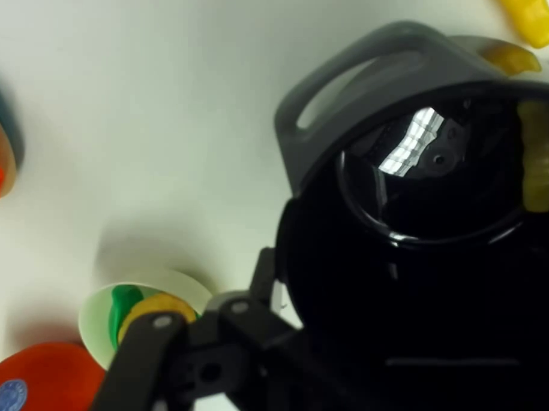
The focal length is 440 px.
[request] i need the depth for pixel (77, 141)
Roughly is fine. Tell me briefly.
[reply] Somewhere near 24 centimeters.
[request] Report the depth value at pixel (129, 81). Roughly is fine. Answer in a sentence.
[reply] That's 21 centimeters.
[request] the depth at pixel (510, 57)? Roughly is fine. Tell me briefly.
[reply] Estimated at 15 centimeters.
